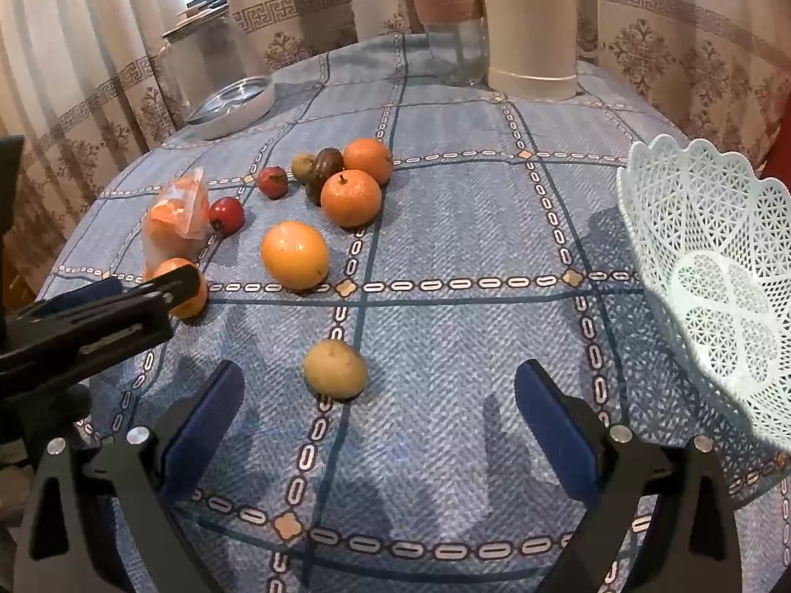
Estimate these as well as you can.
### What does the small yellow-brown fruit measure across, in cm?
3 centimetres

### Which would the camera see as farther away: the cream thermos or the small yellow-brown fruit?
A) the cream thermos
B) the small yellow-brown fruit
A) the cream thermos

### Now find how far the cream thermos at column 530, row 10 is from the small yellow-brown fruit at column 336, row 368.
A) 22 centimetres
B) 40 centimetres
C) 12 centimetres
B) 40 centimetres

